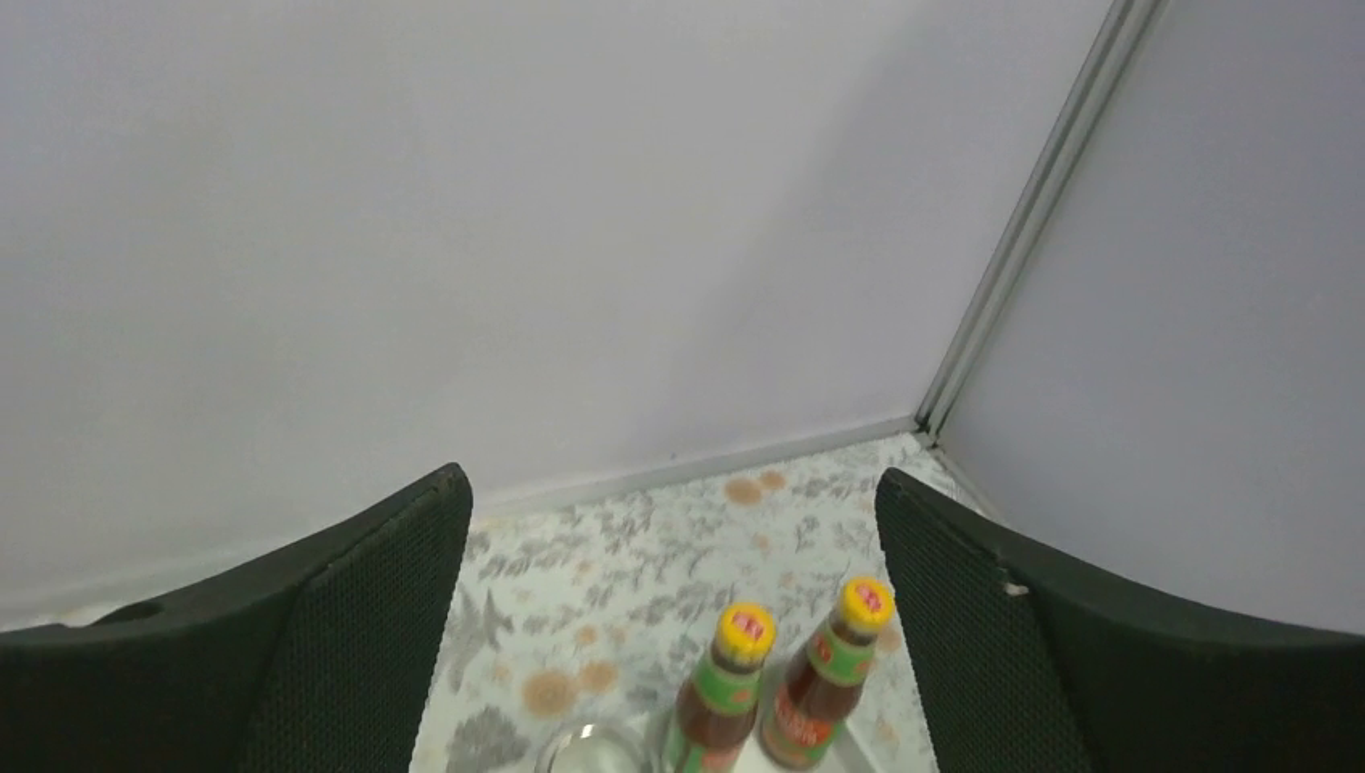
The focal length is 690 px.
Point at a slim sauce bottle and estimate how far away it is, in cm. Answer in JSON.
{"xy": [826, 669], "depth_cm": 43.7}
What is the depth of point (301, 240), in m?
0.451
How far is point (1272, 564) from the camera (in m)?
0.583
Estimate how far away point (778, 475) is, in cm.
76.5
